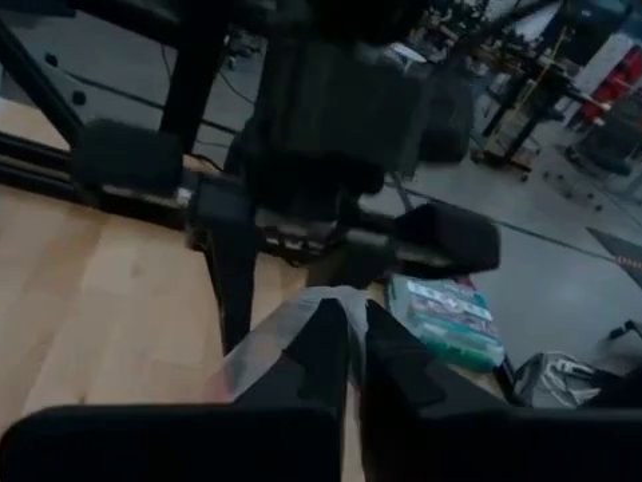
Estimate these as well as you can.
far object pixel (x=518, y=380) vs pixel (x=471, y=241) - Pixel (x=518, y=380)
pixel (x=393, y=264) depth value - 20.0 cm
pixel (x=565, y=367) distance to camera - 211.3 cm
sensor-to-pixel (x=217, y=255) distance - 18.1 cm
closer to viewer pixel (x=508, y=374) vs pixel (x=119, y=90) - Pixel (x=508, y=374)
